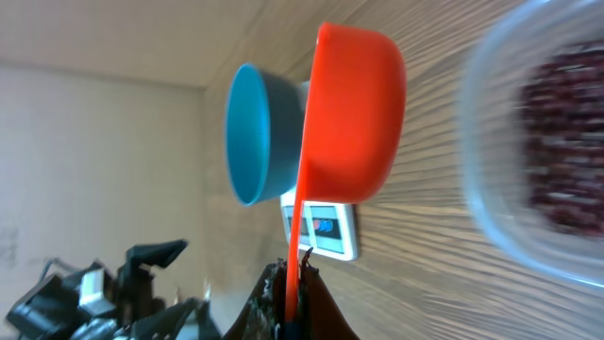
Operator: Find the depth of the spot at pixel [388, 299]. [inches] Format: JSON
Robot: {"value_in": 11.9}
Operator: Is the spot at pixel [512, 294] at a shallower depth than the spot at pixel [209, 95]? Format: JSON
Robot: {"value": true}
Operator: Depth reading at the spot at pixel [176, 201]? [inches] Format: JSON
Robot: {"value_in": 41.6}
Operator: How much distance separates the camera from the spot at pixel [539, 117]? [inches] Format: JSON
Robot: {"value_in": 5.9}
